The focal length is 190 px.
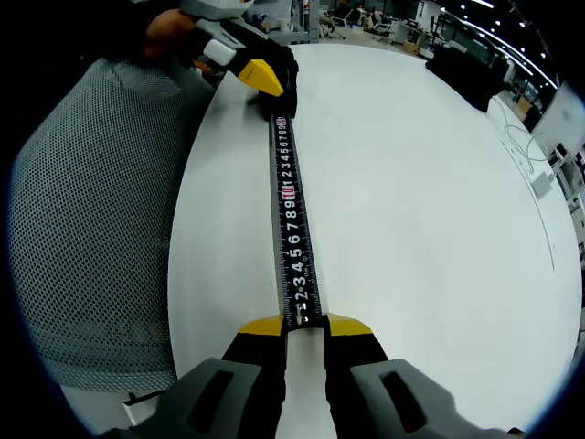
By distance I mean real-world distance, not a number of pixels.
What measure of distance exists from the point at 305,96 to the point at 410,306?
28.0 cm

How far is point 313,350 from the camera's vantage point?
0.115m

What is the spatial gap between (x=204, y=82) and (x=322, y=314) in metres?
0.386

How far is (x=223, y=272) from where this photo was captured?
14.1 cm

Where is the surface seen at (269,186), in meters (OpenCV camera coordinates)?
(-0.027, -0.035, 0.171)

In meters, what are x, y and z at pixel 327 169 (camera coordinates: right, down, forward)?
(0.026, -0.052, 0.176)

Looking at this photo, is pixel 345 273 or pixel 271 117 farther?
pixel 271 117

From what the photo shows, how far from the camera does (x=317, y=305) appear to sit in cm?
11.7

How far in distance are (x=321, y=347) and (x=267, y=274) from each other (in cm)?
6.6

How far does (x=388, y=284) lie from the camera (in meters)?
0.132

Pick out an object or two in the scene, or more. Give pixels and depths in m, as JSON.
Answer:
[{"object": "blade", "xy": [292, 220], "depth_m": 0.145}]

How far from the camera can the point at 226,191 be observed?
0.171m

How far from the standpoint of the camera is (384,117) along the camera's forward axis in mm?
210

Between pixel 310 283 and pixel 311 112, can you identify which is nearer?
pixel 310 283

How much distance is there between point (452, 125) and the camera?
0.700 feet

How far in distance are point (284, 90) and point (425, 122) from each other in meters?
0.203

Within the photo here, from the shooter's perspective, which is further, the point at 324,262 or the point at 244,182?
the point at 244,182

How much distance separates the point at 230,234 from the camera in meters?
0.154
